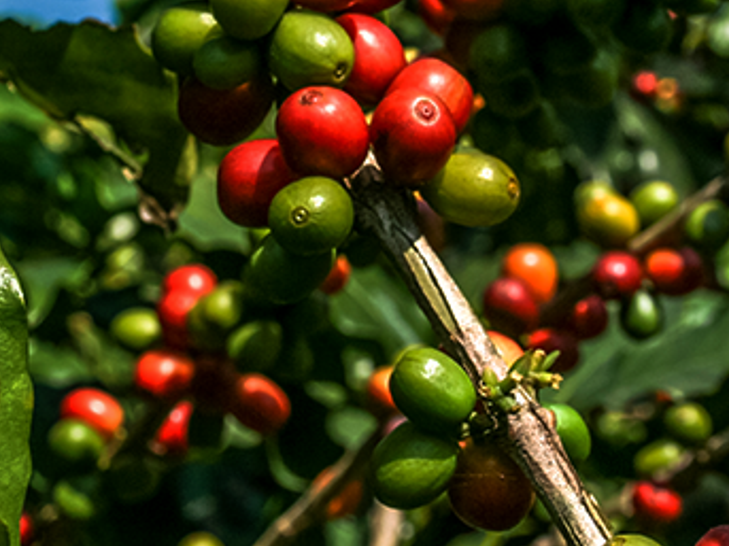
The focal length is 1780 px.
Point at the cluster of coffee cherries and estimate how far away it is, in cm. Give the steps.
Position in the image: (453, 442)
Opposite edges: (370, 389), (534, 491)
Size in pixels = √((534 − 370)² + (491 − 389)²) = 193 px
Physical size ≈ 3.1 cm
Depth = focal length × physical size ÷ size in pixels = 1780 × 3.1 ÷ 193 = 28.6 cm
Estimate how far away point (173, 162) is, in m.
0.38
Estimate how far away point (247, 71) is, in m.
0.32
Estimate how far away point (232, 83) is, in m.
0.32
